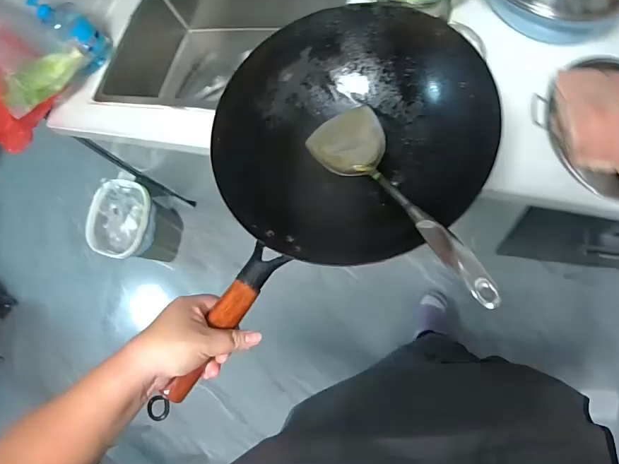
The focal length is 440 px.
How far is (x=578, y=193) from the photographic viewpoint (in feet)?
1.985

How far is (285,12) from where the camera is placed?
104.5 centimetres

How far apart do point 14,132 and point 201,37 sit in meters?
0.667

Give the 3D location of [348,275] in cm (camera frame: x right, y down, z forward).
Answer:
(13.1, 14.7, 145.8)

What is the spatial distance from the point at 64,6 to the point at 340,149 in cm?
81.9

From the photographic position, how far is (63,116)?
3.205ft

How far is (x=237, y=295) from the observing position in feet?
1.413

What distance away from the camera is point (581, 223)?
1030 mm

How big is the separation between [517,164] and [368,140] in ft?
1.037

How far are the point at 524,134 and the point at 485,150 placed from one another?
36.4 centimetres

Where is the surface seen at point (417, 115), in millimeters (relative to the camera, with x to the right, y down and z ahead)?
(140, -151, 541)

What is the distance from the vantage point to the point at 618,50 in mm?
612

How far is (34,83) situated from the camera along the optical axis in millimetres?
823

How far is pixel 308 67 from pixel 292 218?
0.718 ft

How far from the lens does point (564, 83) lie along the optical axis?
0.559m

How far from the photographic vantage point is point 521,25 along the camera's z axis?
2.208ft

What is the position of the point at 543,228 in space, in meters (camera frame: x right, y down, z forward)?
(0.646, -0.001, 1.082)
